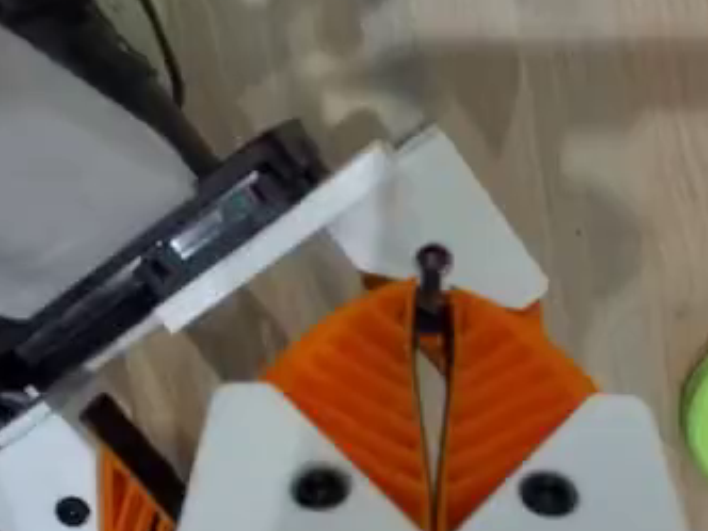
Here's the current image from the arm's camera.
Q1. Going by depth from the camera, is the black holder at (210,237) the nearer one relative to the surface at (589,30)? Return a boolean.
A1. true

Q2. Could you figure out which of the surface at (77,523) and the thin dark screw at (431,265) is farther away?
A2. surface at (77,523)

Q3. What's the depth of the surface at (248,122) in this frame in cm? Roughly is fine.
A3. 38

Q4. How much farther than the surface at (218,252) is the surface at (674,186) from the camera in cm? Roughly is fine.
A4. 16

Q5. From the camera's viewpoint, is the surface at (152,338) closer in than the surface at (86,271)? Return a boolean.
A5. false

